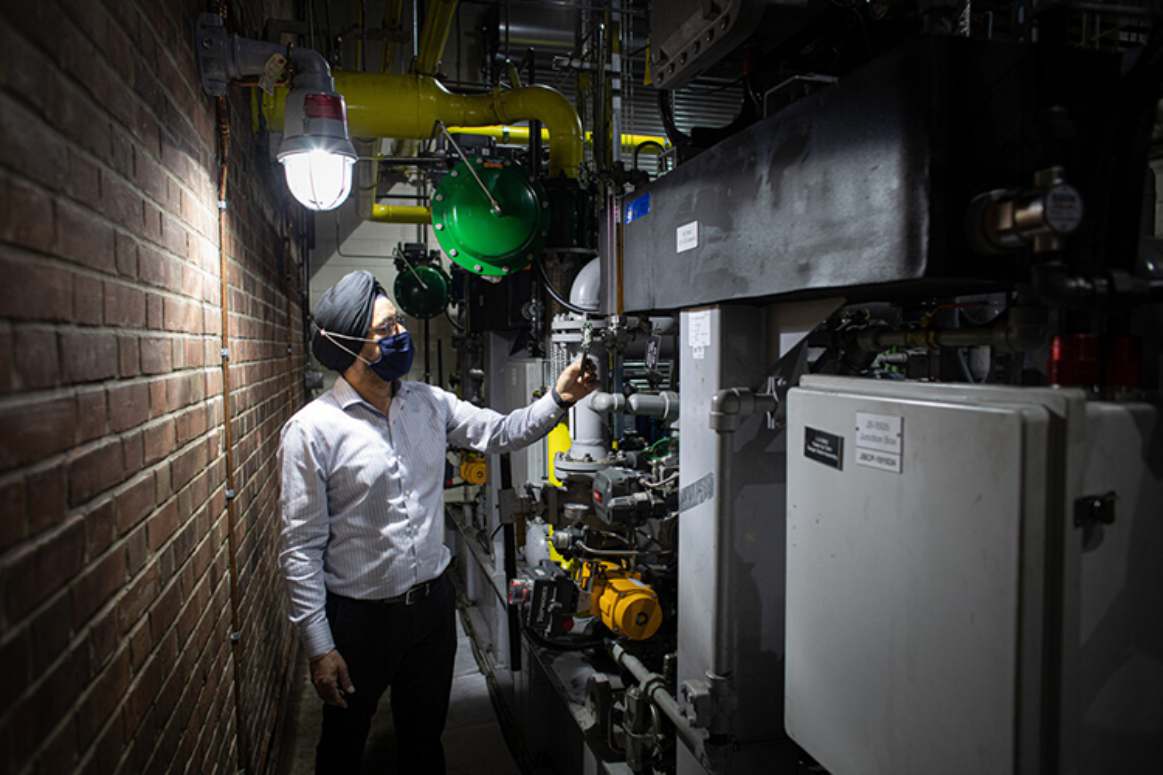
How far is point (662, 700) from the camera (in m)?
1.895
